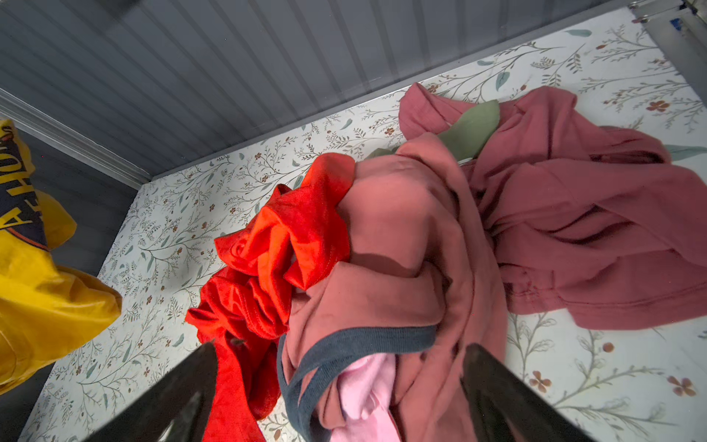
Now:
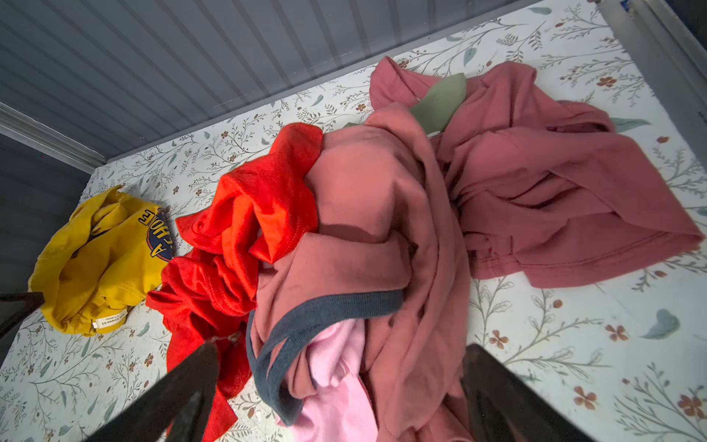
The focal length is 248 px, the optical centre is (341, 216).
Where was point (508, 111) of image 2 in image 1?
[547, 139]
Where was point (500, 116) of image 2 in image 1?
[538, 144]
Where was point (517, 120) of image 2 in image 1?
[557, 148]
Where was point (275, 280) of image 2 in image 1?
[308, 307]
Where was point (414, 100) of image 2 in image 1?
[444, 125]
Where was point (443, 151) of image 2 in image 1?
[476, 179]
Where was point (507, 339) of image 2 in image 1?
[550, 382]
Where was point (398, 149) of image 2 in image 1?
[431, 182]
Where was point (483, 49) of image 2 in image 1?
[517, 73]
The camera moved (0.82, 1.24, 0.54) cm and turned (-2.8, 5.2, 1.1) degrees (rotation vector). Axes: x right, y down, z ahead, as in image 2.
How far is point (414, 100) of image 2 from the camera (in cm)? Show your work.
Match in image 1: (444, 125)
Lens distortion: small, but non-square pixels can throw off triangulation
Estimated depth ≈ 34.7 cm
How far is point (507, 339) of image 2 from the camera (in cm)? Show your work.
Match in image 1: (550, 382)
Lens distortion: small, but non-square pixels can throw off triangulation
Estimated depth ≈ 22.0 cm
